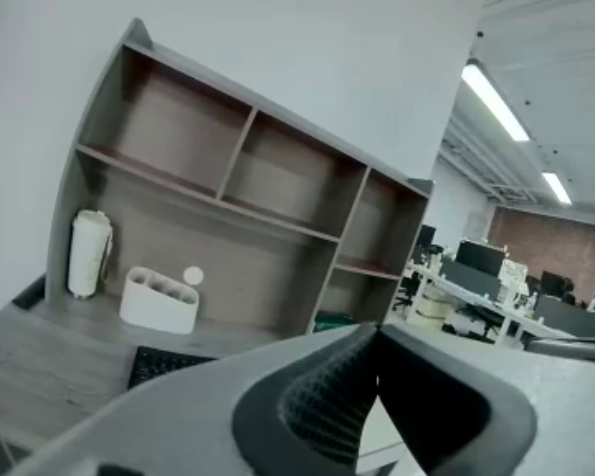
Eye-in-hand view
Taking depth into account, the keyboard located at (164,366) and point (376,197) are 71.4 cm apart.
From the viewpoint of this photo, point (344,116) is 66.8 cm away.
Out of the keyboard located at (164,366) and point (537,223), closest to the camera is the keyboard located at (164,366).
